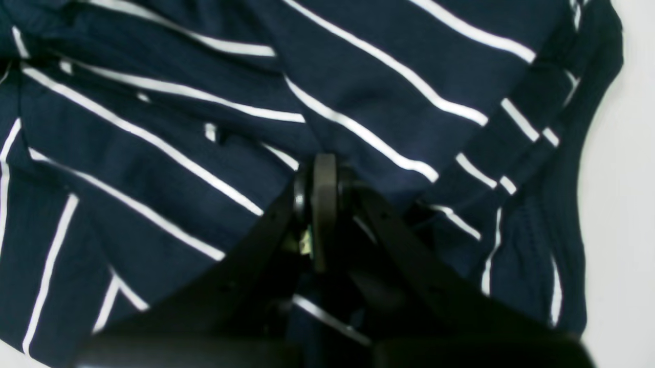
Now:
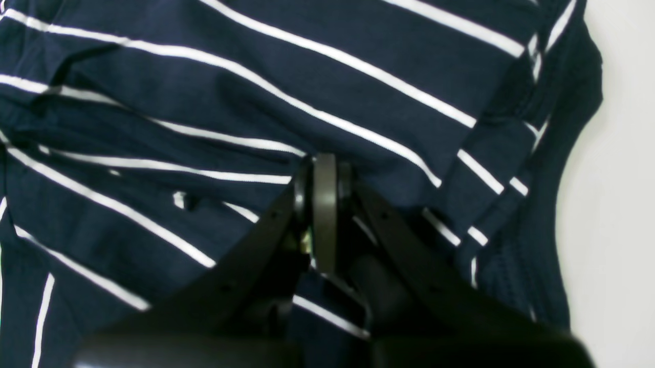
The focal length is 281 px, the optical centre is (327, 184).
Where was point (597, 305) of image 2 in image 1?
[596, 275]
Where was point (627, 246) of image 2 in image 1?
[624, 223]
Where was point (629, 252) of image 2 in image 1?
[625, 229]
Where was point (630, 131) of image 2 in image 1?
[632, 119]
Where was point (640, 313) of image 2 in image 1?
[633, 284]
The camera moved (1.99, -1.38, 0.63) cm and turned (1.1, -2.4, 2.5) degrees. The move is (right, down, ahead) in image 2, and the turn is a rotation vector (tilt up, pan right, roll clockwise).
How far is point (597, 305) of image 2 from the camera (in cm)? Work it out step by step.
Same point in image 1: (596, 275)
Lens distortion: small
Corrected for the turn = (596, 275) rotated by (-1.1, 2.4, -2.5) degrees = (625, 272)
Disparity in y = 272 - 305 = -33 px
Pixels from centre = 272 - 184 = 88 px
Depth = (focal length * move down - pixels from centre * move ahead) / disparity = (281 * (-1.38) - 88 * 0.63) / (-33) = (-387.78 - 55.44) / (-33) = -443.22 / (-33) = 13.4 cm
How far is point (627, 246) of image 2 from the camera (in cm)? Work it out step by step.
Same point in image 1: (624, 223)
Lens distortion: small
Corrected for the turn = (624, 223) rotated by (-1.1, 2.4, -2.5) degrees = (653, 217)
Disparity in y = 217 - 246 = -29 px
Pixels from centre = 217 - 184 = 33 px
Depth = (focal length * move down - pixels from centre * move ahead) / disparity = (281 * (-1.38) - 33 * 0.63) / (-29) = (-387.78 - 20.79) / (-29) = -408.57 / (-29) = 14.1 cm
